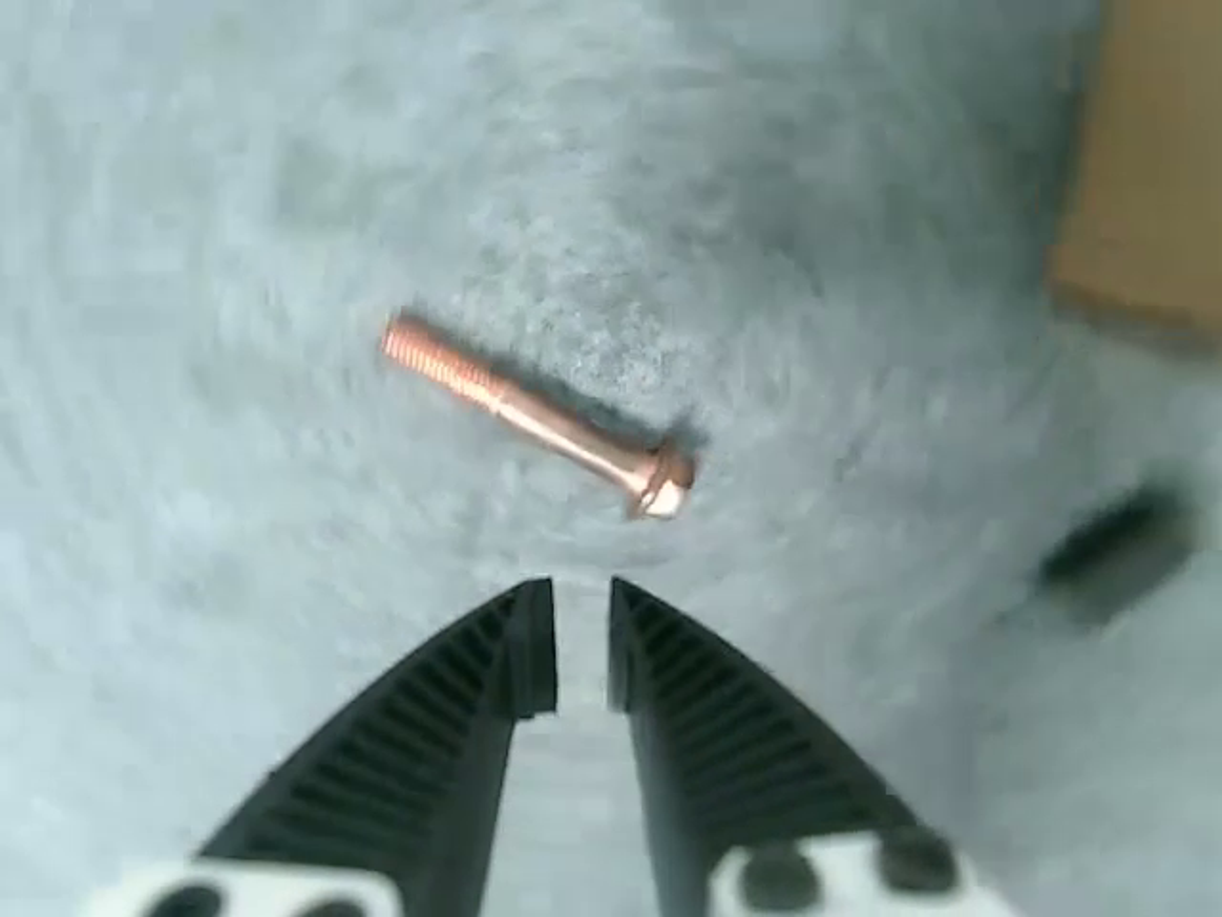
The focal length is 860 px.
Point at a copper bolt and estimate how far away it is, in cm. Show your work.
Pixel: (533, 419)
Endpoints: (401, 315), (682, 500)
Apparent span = √((682 − 401)² + (500 − 315)²) = 336 px
Actual span ≈ 7.6 cm
Distance from the camera = focal length × actual span ÷ apparent span = 860 × 7.6 ÷ 336 = 19.5 cm
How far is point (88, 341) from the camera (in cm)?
19.1
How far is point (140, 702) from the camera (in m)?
0.222
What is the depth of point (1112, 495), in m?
0.208
